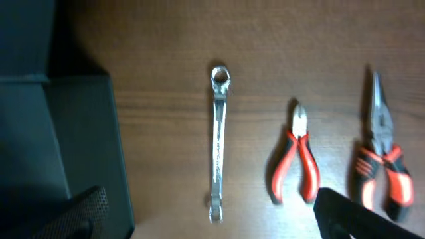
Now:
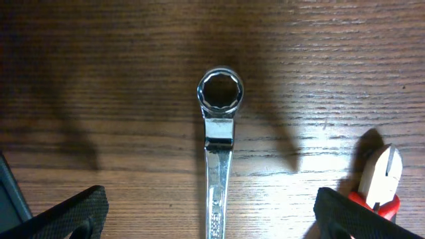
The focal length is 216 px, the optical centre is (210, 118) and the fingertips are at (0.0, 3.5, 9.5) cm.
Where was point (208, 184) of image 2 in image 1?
[214, 120]
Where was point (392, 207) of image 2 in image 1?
[306, 138]
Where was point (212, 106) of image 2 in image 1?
[216, 82]
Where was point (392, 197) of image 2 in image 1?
[305, 132]
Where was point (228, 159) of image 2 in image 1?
[224, 109]
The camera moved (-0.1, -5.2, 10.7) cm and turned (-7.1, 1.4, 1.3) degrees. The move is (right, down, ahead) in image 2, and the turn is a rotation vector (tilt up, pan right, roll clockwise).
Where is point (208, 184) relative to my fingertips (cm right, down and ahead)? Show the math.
Same point in image 1: (214, 120)
Lens distortion: small
Without the rotation = (214, 120) rotated by (7.1, -1.4, -1.3) degrees = (208, 93)
Parallax in y = 93 - 184 = -91 px
Pixels from centre = 93 - 118 = -25 px
Depth = (focal length * move down - pixels from centre * move ahead) / parallax = (216 * (-5.2) - (-25) * 10.7) / (-91) = (-1123.2 - (-267.5)) / (-91) = -855.7 / (-91) = 9.4 cm
Right of the camera = (x - centre x) * depth / focal length = (208 - 210) * 9.4 / 216 = -0.1 cm
Down from the camera = (y - centre y) * depth / focal length = (184 - 118) * 9.4 / 216 = 2.9 cm
From the fingertips = (right, down, depth) - fingertips = (-0.1, 2.9, 9.4) - (0.0, 3.5, 9.5) = (-0.1, -0.6, -0.1) cm
Would the fingertips close on that exact spot? yes
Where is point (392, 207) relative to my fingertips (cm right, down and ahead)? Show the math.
Same point in image 1: (306, 138)
Lens distortion: small
Without the rotation = (306, 138) rotated by (7.1, -1.4, -1.3) degrees = (300, 109)
Parallax in y = 109 - 207 = -98 px
Pixels from centre = 109 - 118 = -9 px
Depth = (focal length * move down - pixels from centre * move ahead) / parallax = (216 * (-5.2) - (-9) * 10.7) / (-98) = (-1123.2 - (-96.3)) / (-98) = -1026.9 / (-98) = 10.5 cm
Right of the camera = (x - centre x) * depth / focal length = (392 - 210) * 10.5 / 216 = 8.8 cm
Down from the camera = (y - centre y) * depth / focal length = (207 - 118) * 10.5 / 216 = 4.3 cm
From the fingertips = (right, down, depth) - fingertips = (8.8, 4.3, 10.5) - (0.0, 3.5, 9.5) = (8.8, 0.8, 1.0) cm
Would the fingertips close on that exact spot? no
